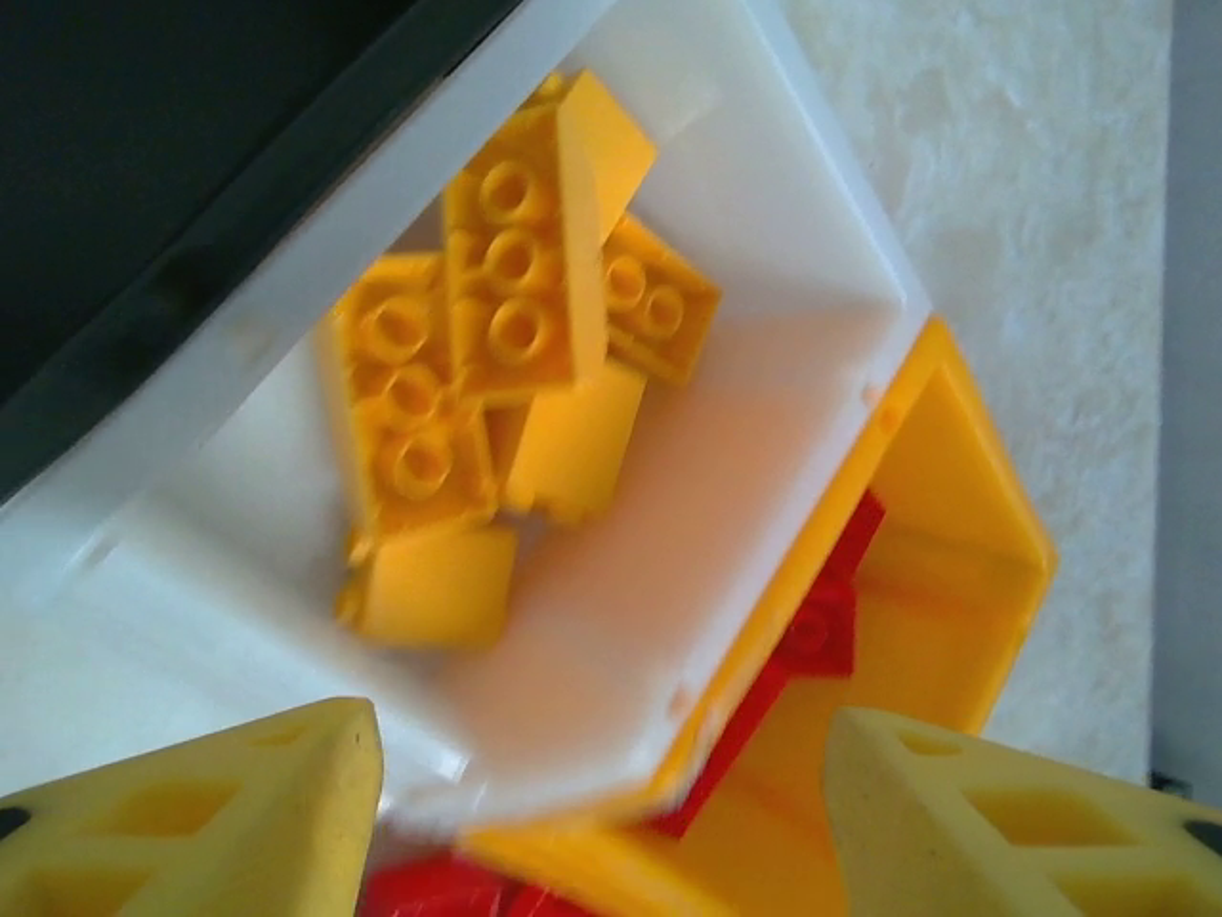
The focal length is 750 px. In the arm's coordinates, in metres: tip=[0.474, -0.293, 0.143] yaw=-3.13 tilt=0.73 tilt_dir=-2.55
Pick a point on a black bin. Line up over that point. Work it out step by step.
Black bin: at (153, 115)
Where the gripper would land: (318, 566)
Gap right in the picture ≈ -0.034 m
Gap up in the picture ≈ 0.103 m
Picture right, in the arm's axes = (cos(yaw), sin(yaw)) = (cos(-3.13), sin(-3.13)) = (-1.000, -0.012)
Picture up, in the arm's axes = (-sin(yaw), cos(yaw)) = (0.012, -1.000)
Move = gap right × picture right + gap up × picture up = -0.034 × (-1.000, -0.012) + 0.103 × (0.012, -1.000) = (0.035, -0.103) m
New position = tip + move = (0.474, -0.293) + (0.035, -0.103) = (0.509, -0.396) m
Distance to move = √(0.035² + (-0.103)²) = 0.109 m
Already lined up (within 0.02 m)? 0.109 ≥ 0.02, so no
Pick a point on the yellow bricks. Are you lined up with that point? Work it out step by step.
Yellow bricks: at (506, 287)
Where the gripper would land: (318, 566)
Gap right in the picture ≈ 0.032 m
Gap up in the picture ≈ 0.068 m
Picture right, in the arm's axes = (cos(yaw), sin(yaw)) = (cos(-3.13), sin(-3.13)) = (-1.000, -0.012)
Picture up, in the arm's axes = (-sin(yaw), cos(yaw)) = (0.012, -1.000)
Move = gap right × picture right + gap up × picture up = 0.032 × (-1.000, -0.012) + 0.068 × (0.012, -1.000) = (-0.031, -0.068) m
New position = tip + move = (0.474, -0.293) + (-0.031, -0.068) = (0.443, -0.361) m
Distance to move = √((-0.031)² + (-0.068)²) = 0.075 m
Lined up (within 0.02 m)? 0.075 ≥ 0.02, so no
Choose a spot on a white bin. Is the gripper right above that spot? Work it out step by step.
White bin: at (841, 230)
Where the gripper would land: (318, 566)
Gap right in the picture ≈ 0.107 m
Gap up in the picture ≈ 0.085 m
Picture right, in the arm's axes = (cos(yaw), sin(yaw)) = (cos(-3.13), sin(-3.13)) = (-1.000, -0.012)
Picture up, in the arm's axes = (-sin(yaw), cos(yaw)) = (0.012, -1.000)
Move = gap right × picture right + gap up × picture up = 0.107 × (-1.000, -0.012) + 0.085 × (0.012, -1.000) = (-0.106, -0.086) m
New position = tip + move = (0.474, -0.293) + (-0.106, -0.086) = (0.368, -0.379) m
Distance to move = √((-0.106)² + (-0.086)²) = 0.136 m
Lined up (within 0.02 m)? 0.136 ≥ 0.02, so no
